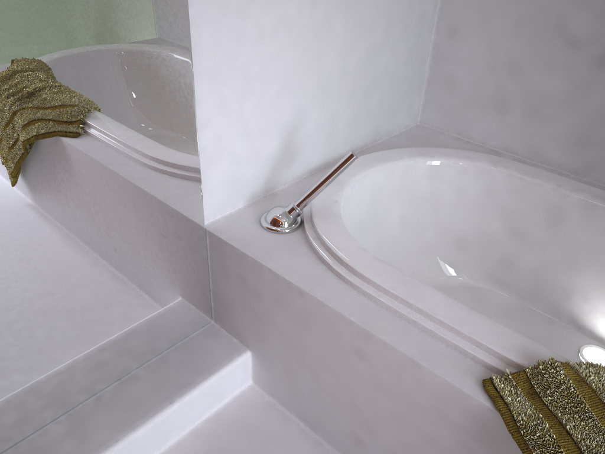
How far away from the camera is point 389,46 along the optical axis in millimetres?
1676

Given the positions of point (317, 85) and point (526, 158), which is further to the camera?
point (526, 158)

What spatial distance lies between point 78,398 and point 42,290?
1.11 ft

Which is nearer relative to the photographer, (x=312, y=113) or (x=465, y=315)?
(x=465, y=315)

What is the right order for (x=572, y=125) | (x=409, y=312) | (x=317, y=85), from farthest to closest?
(x=572, y=125)
(x=317, y=85)
(x=409, y=312)

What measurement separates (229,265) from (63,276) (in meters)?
0.40

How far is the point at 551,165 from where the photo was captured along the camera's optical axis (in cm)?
174

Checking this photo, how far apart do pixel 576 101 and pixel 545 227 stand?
395 millimetres

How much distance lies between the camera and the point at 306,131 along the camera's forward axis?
60.4 inches

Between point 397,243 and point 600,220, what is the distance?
596 mm

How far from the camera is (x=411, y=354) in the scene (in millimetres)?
1016

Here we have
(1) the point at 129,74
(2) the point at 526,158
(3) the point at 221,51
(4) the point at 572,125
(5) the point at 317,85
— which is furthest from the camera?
(2) the point at 526,158

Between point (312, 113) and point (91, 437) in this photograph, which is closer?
point (91, 437)

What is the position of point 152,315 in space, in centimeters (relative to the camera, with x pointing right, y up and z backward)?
(-38, -23, -133)

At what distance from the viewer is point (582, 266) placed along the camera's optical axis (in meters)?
1.58

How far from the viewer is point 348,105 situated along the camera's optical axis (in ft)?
5.37

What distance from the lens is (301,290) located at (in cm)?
117

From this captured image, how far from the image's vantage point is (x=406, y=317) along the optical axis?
3.58 feet

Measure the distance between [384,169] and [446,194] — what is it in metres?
0.25

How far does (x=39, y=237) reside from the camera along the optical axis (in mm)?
1016

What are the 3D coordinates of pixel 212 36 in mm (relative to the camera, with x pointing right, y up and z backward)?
(-199, 419, -1155)

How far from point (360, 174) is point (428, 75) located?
60 centimetres

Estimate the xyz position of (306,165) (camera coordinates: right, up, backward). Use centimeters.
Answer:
(1, 19, -160)
